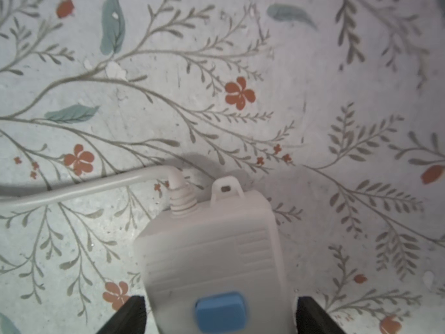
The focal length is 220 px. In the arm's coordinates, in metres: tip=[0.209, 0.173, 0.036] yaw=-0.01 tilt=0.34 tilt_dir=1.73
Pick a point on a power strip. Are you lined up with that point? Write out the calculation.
Power strip: pixel (211, 258)
Where the gripper would land: (222, 310)
Offset right in the image ≈ -0.004 m
Offset up in the image ≈ 0.027 m
Image right, in the arm's axes = (cos(yaw), sin(yaw)) = (cos(-0.01), sin(-0.01)) = (1.000, -0.010)
Image up, in the arm's axes = (-sin(yaw), cos(yaw)) = (0.010, 1.000)
Move = offset right × image right + offset up × image up = -0.004 × (1.000, -0.010) + 0.027 × (0.010, 1.000) = (-0.004, 0.027) m
New position = tip + move = (0.209, 0.173) + (-0.004, 0.027) = (0.205, 0.200) m
Length of the move = √((-0.004)² + 0.027²) = 0.027 m
Lined up (within 0.02 m)? 0.027 ≥ 0.02, so no
